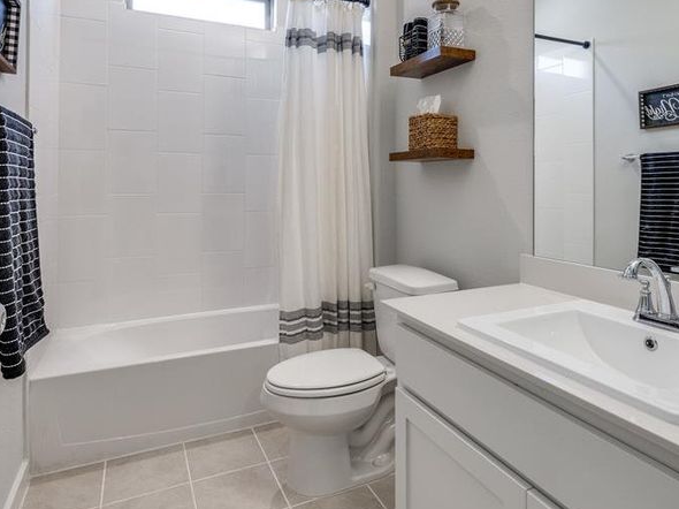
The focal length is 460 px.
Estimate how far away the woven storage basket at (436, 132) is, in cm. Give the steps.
Opposite edges: (408, 131), (458, 131)
True size ≈ 20.1 cm
Size in pixels = 458 - 408 = 50 px
Depth = focal length · true size / size in pixels = 460 · 20.1 / 50 = 184.9 cm
